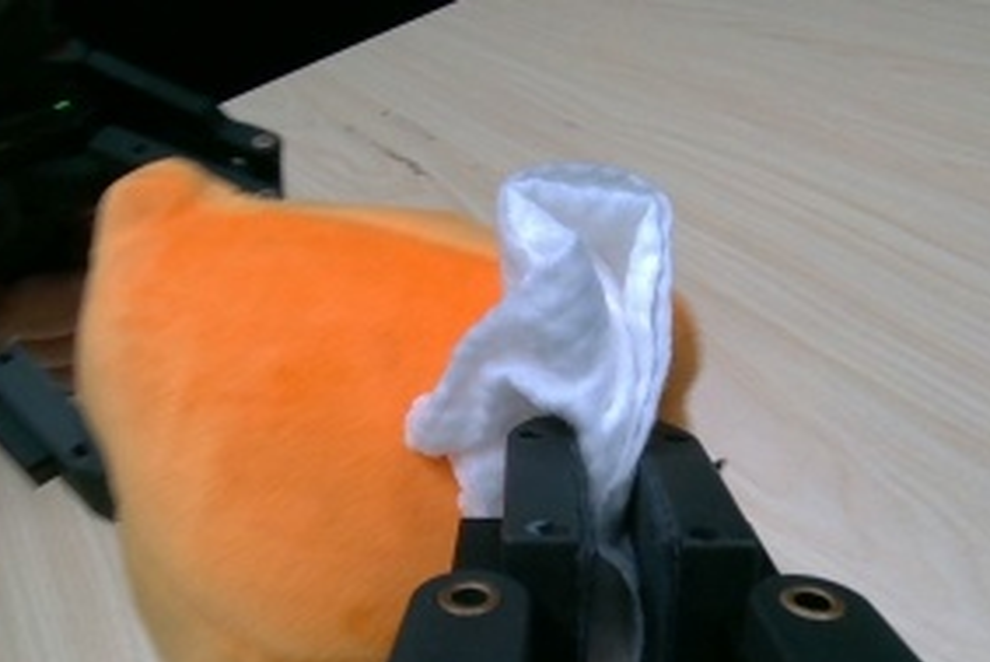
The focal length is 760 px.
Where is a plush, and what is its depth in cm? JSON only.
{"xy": [278, 320], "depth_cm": 12.4}
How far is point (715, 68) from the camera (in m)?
0.43
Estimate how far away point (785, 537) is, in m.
0.22
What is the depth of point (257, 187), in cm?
19.8
